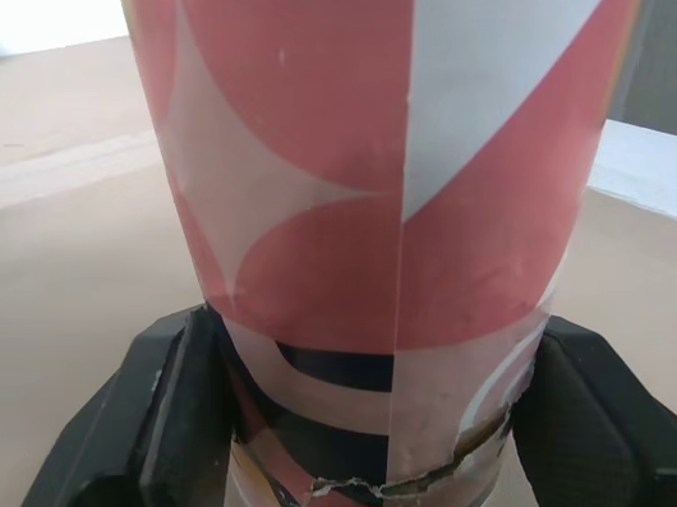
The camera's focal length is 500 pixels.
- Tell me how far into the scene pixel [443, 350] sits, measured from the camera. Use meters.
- About 0.061 m.
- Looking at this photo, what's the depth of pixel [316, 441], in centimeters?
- Around 7.0 cm.
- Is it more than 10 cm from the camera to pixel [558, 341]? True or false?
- false
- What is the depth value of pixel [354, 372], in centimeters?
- 6.2 cm.
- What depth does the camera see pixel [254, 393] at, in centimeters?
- Roughly 7.2 cm from the viewpoint.
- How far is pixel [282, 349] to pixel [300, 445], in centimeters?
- 1.8 cm
